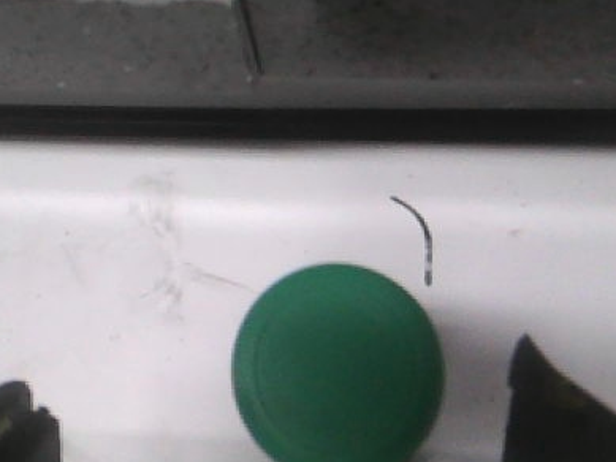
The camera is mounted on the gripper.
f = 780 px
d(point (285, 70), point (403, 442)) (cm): 9
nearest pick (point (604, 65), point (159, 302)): point (604, 65)
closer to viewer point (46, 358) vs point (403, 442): point (403, 442)
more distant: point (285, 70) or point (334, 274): point (285, 70)
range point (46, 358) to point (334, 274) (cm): 11
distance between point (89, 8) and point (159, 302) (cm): 10
